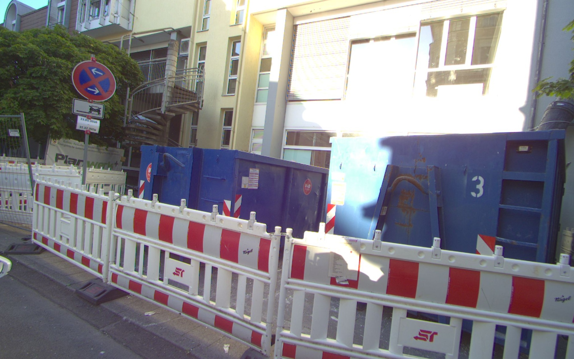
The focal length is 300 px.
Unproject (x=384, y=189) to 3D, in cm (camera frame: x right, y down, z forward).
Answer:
(110, 2, 339)

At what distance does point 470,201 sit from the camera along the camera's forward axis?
2981mm

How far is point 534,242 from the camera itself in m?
2.72

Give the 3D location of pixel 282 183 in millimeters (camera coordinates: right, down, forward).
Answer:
(-104, -57, 4913)

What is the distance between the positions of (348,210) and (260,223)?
141 centimetres

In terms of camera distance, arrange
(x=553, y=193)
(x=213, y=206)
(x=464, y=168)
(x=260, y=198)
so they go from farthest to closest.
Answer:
(x=260, y=198) > (x=213, y=206) > (x=464, y=168) > (x=553, y=193)

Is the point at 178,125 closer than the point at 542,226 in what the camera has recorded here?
No

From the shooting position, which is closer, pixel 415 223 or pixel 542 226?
pixel 542 226

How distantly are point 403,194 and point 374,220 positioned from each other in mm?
443

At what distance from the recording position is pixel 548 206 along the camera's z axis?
2.58m

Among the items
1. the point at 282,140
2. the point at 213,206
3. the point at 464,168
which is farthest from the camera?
the point at 282,140

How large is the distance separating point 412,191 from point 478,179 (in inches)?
25.6

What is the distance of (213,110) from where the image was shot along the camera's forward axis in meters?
12.4

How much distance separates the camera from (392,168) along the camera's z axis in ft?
11.0

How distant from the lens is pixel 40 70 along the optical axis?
783 centimetres

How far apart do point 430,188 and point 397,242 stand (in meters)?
0.70

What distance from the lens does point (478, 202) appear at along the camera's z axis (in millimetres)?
2940

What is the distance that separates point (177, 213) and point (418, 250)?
352cm

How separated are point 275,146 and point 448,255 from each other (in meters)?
8.92

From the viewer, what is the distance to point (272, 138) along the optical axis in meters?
11.2

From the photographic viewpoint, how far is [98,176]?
29.5 feet

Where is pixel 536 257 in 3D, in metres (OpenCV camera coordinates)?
(2.26, 0.61, 2.69)

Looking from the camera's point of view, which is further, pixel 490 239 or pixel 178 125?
pixel 178 125
